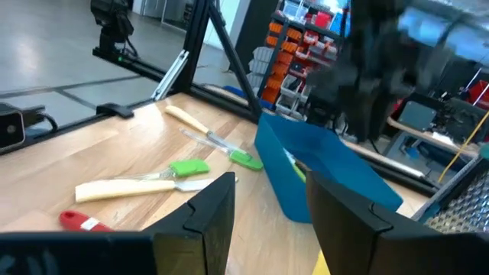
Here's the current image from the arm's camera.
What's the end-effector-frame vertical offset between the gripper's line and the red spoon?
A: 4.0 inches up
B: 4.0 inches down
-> B: 4.0 inches down
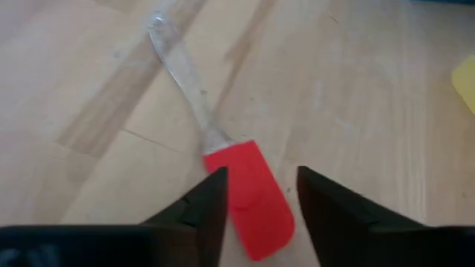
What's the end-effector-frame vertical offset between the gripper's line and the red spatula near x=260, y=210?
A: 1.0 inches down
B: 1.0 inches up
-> A: 1.0 inches down
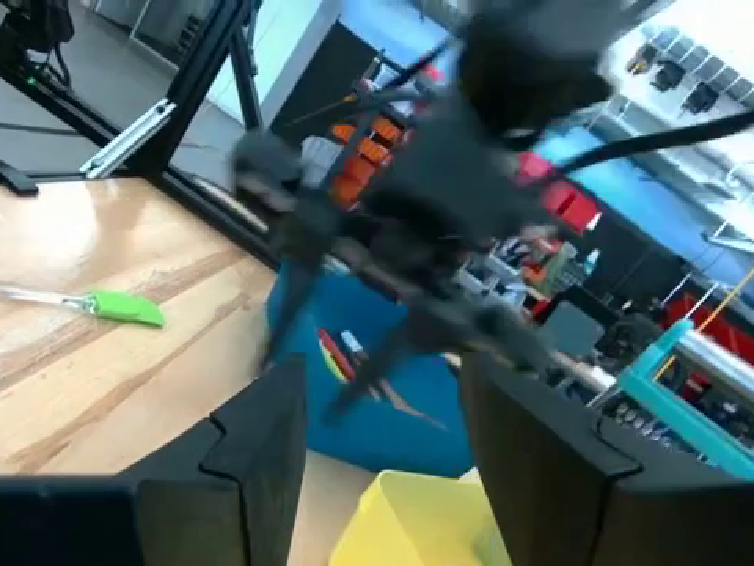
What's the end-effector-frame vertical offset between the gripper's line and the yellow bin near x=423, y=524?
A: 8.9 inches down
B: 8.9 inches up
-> A: 8.9 inches down
